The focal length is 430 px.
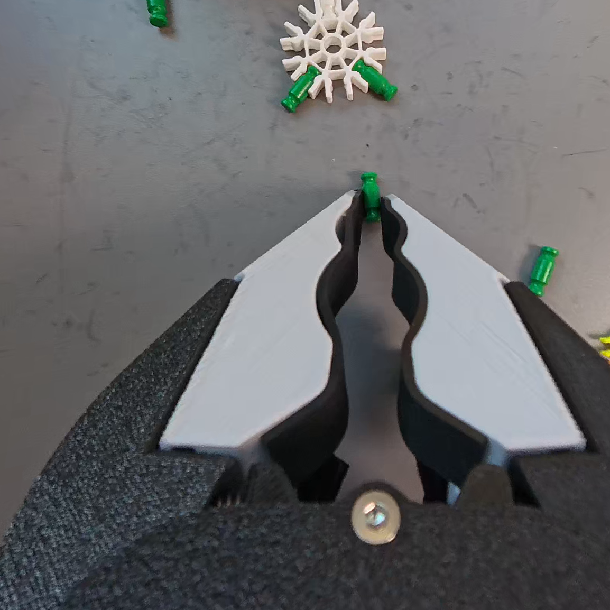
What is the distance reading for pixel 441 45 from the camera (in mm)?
139

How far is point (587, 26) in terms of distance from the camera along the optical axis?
12.9 cm

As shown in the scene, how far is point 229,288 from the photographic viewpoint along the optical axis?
9.9cm

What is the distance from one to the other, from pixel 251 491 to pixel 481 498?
3.1cm

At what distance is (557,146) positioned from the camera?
0.442ft

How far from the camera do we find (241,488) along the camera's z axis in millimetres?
68

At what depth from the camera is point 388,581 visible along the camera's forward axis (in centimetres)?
5.0

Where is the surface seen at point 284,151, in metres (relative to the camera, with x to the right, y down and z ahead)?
(-0.005, -0.058, 0.152)

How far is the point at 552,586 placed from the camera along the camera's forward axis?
0.047m

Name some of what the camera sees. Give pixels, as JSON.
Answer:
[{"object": "green peg", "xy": [370, 195]}]

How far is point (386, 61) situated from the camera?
143 mm

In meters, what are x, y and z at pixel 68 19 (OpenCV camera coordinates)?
(-0.085, -0.109, 0.162)
